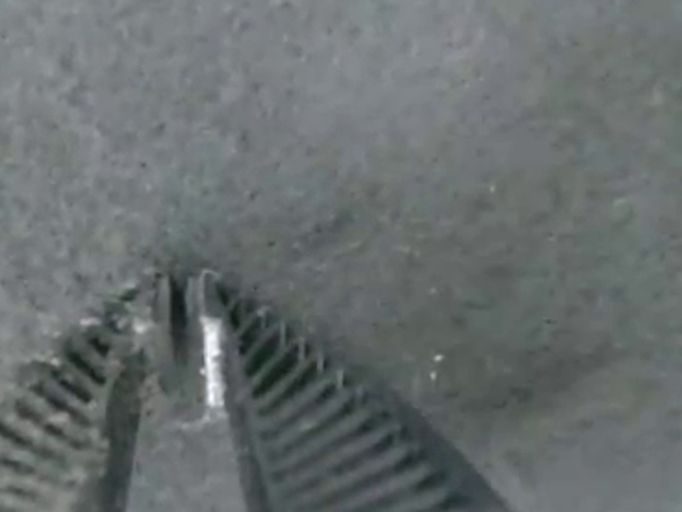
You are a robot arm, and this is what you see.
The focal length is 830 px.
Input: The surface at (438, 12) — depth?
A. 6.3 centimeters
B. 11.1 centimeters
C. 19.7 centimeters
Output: B
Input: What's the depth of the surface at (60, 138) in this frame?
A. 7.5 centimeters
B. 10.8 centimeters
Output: B
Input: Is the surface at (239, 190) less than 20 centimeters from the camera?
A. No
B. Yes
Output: B
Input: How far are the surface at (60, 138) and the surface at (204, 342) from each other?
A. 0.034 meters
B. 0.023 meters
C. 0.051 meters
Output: A
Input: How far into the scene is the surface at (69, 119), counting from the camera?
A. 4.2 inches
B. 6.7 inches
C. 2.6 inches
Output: A
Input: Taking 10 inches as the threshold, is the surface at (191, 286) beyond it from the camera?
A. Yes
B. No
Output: B
